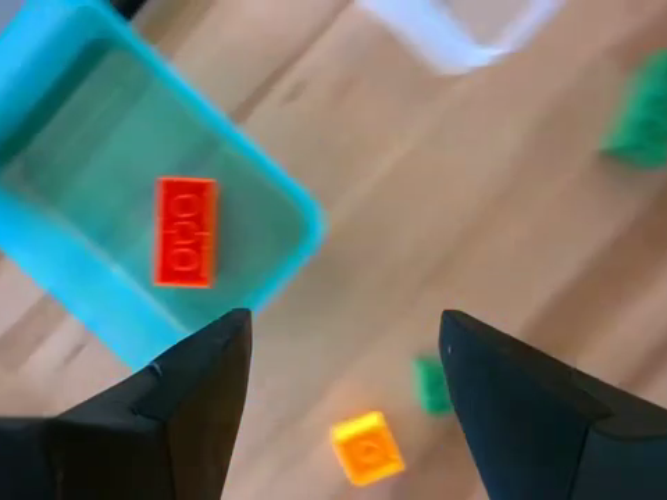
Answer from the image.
Query: Let's figure out how wide the red-orange block at (185, 193) is. Tell me briefly.
Result: I'd say 0.033 m.
Query: Estimate the true distance between the red-orange block at (185, 193) and the green block at (431, 388). Tell me briefly.
Result: Looks like 0.196 m.
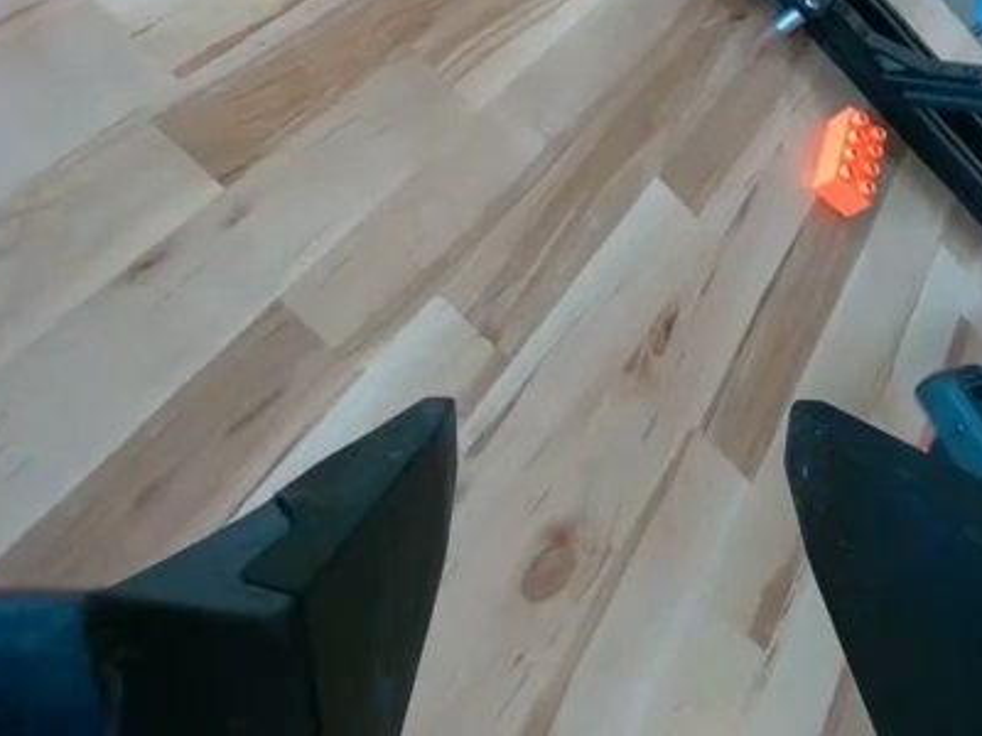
Query: Let's figure out how wide the orange block at (850, 155) is. Tell me briefly.
Result: I'd say 0.038 m.
